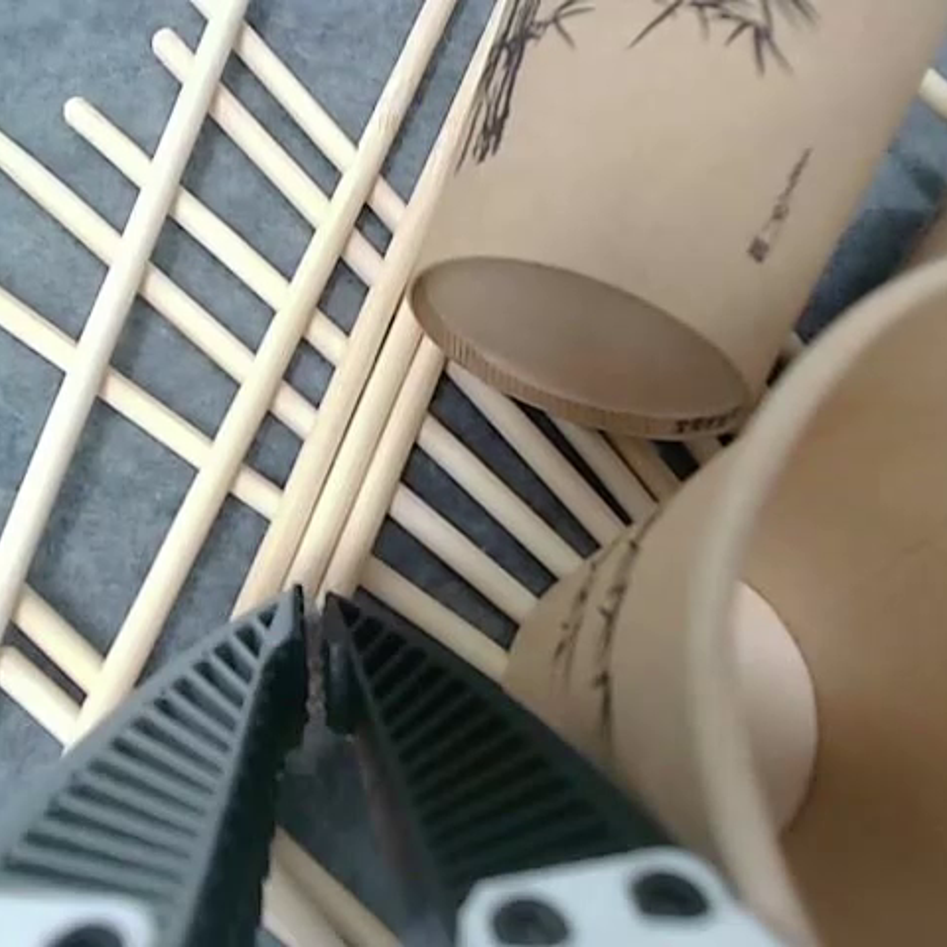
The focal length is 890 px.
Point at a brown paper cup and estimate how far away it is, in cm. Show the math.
Location: (671, 156)
Endpoints: (488, 71), (831, 246)
Size in the image = √((831 - 488)² + (246 - 71)²) = 385 px
Physical size ≈ 4.9 cm
Distance = focal length × physical size / size in the image = 890 × 4.9 / 385 = 11.3 cm
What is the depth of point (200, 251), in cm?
16.4
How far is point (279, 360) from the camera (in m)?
0.16
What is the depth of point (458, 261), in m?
0.12
